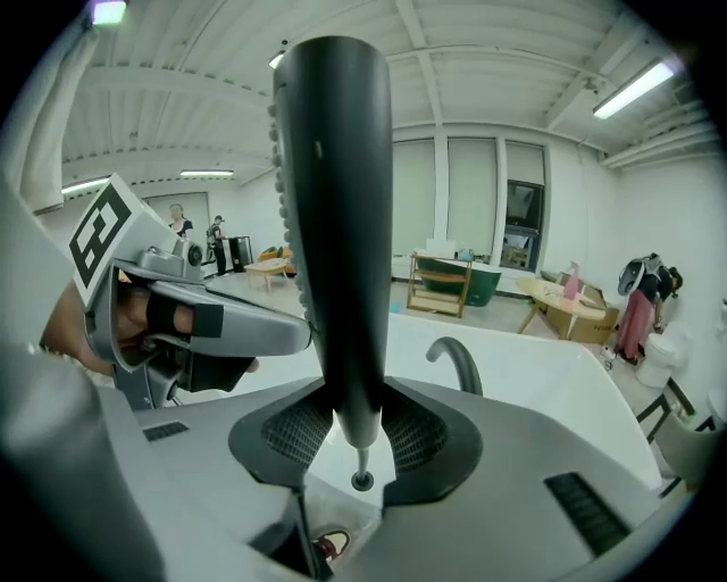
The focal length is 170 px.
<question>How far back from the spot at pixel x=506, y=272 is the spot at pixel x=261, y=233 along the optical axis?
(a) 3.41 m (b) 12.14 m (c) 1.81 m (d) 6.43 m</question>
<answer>c</answer>
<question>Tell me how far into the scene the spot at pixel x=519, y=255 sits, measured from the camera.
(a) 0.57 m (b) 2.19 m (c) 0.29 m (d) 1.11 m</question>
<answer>b</answer>
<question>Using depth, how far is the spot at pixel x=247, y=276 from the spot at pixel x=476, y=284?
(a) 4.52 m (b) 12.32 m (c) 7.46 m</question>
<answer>a</answer>
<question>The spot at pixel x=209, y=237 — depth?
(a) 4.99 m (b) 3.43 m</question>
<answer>b</answer>
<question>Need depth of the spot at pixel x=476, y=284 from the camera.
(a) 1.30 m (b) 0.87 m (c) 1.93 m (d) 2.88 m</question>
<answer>c</answer>
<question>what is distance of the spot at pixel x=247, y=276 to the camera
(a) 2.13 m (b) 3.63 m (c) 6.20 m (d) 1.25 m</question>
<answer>b</answer>
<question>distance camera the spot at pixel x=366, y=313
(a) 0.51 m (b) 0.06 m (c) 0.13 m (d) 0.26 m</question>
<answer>b</answer>
